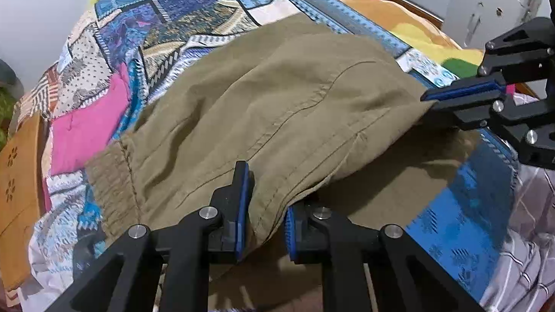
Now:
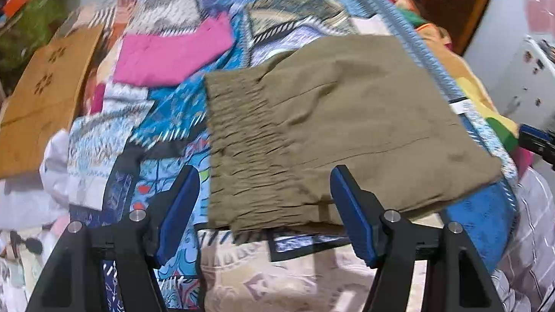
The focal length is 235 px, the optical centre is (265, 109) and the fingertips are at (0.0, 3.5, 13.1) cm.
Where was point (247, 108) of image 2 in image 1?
[119, 182]
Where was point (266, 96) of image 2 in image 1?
[131, 165]
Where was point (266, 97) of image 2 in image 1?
[131, 167]
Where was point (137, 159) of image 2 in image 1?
[89, 245]
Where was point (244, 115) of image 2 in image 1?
[117, 191]
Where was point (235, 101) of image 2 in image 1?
[109, 179]
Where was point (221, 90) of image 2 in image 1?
[99, 172]
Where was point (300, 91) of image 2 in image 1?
[156, 143]
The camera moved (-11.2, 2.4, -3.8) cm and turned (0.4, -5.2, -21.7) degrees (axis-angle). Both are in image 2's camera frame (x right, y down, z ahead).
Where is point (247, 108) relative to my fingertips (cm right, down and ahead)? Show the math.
Same point in image 1: (119, 182)
Lens distortion: too large to triangulate
Estimated depth ≈ 22.0 cm
Right of the camera = (x - centre x) · depth / focal length = (247 - 265) · 22.0 / 235 = -1.7 cm
Down from the camera = (y - centre y) · depth / focal length = (108 - 109) · 22.0 / 235 = -0.1 cm
Offset = (right, down, depth) - fingertips = (-1.7, -0.1, 22.0) - (0.0, 3.5, 13.1) = (-1.7, -3.6, 8.9) cm
Would the fingertips close on that exact spot? no
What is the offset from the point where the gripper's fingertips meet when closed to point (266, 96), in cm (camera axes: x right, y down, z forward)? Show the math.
Same point in image 1: (131, 165)
Lens distortion: too large to triangulate
Estimated depth ≈ 22.7 cm
Right of the camera = (x - centre x) · depth / focal length = (266 - 265) · 22.7 / 235 = 0.1 cm
Down from the camera = (y - centre y) · depth / focal length = (96 - 109) · 22.7 / 235 = -1.3 cm
Offset = (right, down, depth) - fingertips = (0.1, -1.3, 22.7) - (0.0, 3.5, 13.1) = (0.1, -4.8, 9.6) cm
Would the fingertips close on that exact spot? no
